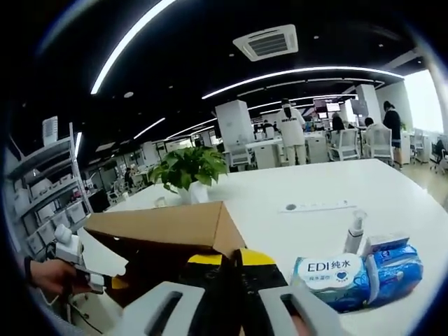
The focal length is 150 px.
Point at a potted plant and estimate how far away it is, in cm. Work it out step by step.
Location: (187, 169)
Edges: (166, 155), (211, 184)
Span in pixels = sqrt((211 - 166)**2 + (184 - 155)**2) = 54 px
Real span ~ 24.5 cm
Depth = focal length * real span / span in pixels = 150 * 24.5 / 54 = 68.1 cm
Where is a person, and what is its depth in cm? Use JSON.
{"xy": [288, 129], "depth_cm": 246.0}
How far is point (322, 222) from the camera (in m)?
0.37
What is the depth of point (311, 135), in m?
2.87
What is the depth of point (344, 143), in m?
2.00
